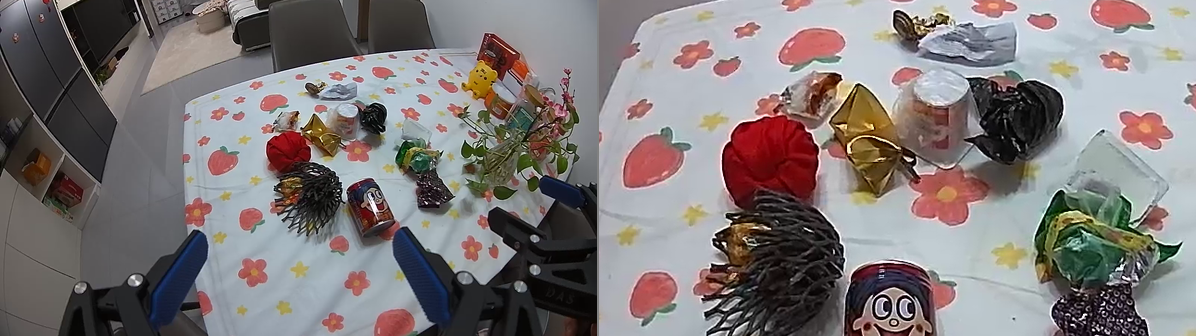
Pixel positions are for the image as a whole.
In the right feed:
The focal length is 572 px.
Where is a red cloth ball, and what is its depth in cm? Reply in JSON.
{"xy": [770, 159], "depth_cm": 44.7}
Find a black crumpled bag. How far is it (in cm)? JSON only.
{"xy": [1019, 118], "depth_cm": 49.0}
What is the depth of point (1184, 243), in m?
0.466
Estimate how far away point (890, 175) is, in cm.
49.1
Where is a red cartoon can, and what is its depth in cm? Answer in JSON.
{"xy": [889, 334], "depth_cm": 35.7}
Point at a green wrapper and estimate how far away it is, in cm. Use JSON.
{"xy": [1093, 244], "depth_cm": 39.4}
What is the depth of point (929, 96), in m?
0.479
